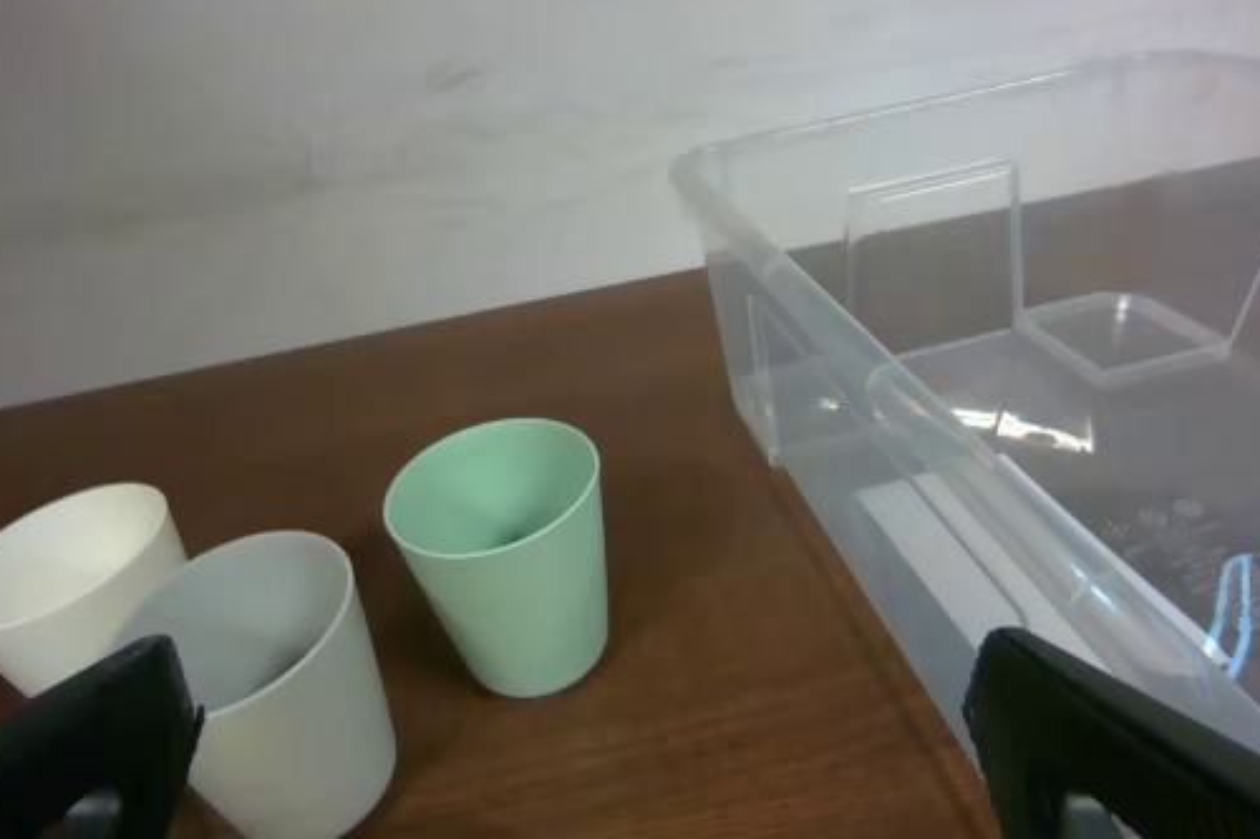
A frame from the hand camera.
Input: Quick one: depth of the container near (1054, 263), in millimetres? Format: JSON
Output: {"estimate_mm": 451}
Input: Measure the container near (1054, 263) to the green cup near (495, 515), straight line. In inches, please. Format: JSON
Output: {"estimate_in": 13.4}
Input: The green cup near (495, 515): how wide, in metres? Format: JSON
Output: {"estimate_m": 0.067}
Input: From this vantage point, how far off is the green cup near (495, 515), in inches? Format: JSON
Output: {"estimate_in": 13.3}
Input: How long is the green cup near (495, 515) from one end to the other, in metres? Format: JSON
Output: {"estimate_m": 0.103}
